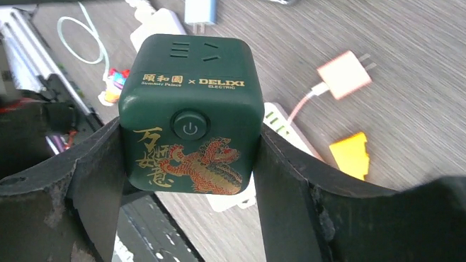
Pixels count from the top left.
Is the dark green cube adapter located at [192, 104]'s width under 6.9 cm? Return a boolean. True
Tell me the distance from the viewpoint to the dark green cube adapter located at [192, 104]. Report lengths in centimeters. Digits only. 11.5
